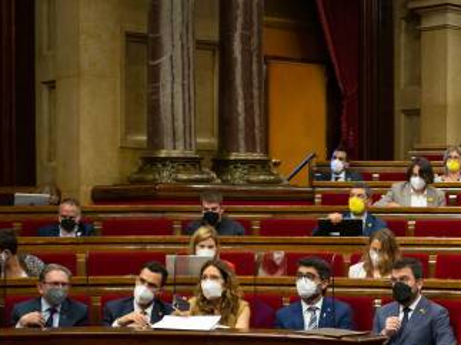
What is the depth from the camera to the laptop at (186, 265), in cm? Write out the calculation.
Opposite edges: (165, 257), (212, 258)
Real span across the view ≈ 23.7 cm
Span in the image = sqrt((212 - 165)^2 + (258 - 257)^2) = 47 px
Focal length ≈ 1260 px
Depth = focal length * real span / span in the image = 1260 * 23.7 / 47 = 635.4 cm
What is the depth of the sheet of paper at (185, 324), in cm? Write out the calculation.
Opposite edges: (154, 323), (219, 325)
Real span across the view ≈ 28.3 cm
Span in the image = sqrt((219 - 154)^2 + (325 - 323)^2) = 65 px
Depth = focal length * real span / span in the image = 1260 * 28.3 / 65 = 548.6 cm
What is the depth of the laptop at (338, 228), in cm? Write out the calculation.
Opposite edges: (314, 229), (363, 229)
Real span across the view ≈ 30.7 cm
Span in the image = 363 - 314 = 49 px
Depth = focal length * real span / span in the image = 1260 * 30.7 / 49 = 789.4 cm
